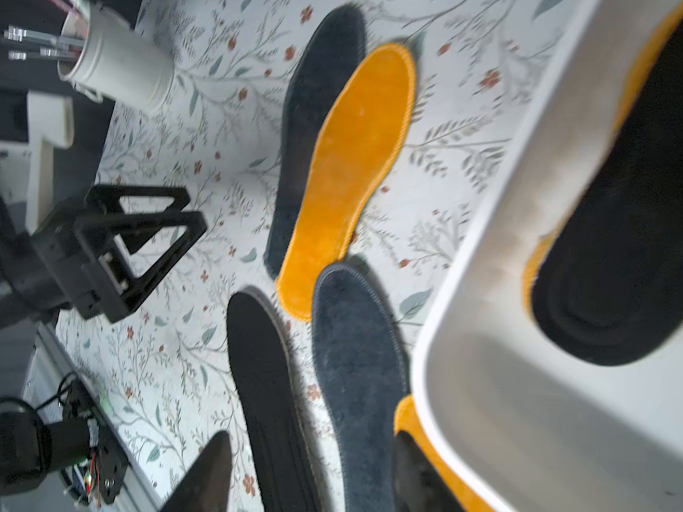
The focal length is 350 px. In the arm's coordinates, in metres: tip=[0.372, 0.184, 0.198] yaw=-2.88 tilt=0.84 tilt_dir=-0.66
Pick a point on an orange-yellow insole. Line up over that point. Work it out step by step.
Orange-yellow insole: pixel (362, 135)
Spot straight below the gripper: (442, 383)
Gap right in the image ≈ -0.068 m
Gap up in the image ≈ 0.180 m
Image right, in the arm's axes = (cos(yaw), sin(yaw)) = (cos(-2.88), sin(-2.88)) = (-0.966, -0.259)
Image up, in the arm's axes = (-sin(yaw), cos(yaw)) = (0.259, -0.966)
Move = gap right · image right + gap up · image up = -0.068 · (-0.966, -0.259) + 0.180 · (0.259, -0.966) = (0.112, -0.156) m
Goal = tip + move = (0.372, 0.184) + (0.112, -0.156) = (0.484, 0.028) m
Length of the move = √(0.112² + (-0.156)²) = 0.192 m
Lined up already (within 0.02 m)? 0.192 ≥ 0.02, so no
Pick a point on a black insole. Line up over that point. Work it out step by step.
Black insole: pixel (258, 350)
Spot straight below the gripper: (442, 383)
Gap right in the image ≈ -0.195 m
Gap up in the image ≈ 0.005 m
Image right, in the arm's axes = (cos(yaw), sin(yaw)) = (cos(-2.88), sin(-2.88)) = (-0.966, -0.259)
Image up, in the arm's axes = (-sin(yaw), cos(yaw)) = (0.259, -0.966)
Move = gap right · image right + gap up · image up = -0.195 · (-0.966, -0.259) + 0.005 · (0.259, -0.966) = (0.190, 0.046) m
Goal = tip + move = (0.372, 0.184) + (0.190, 0.046) = (0.562, 0.230) m
Length of the move = √(0.190² + 0.046²) = 0.195 m
Lined up already (within 0.02 m)? 0.195 ≥ 0.02, so no
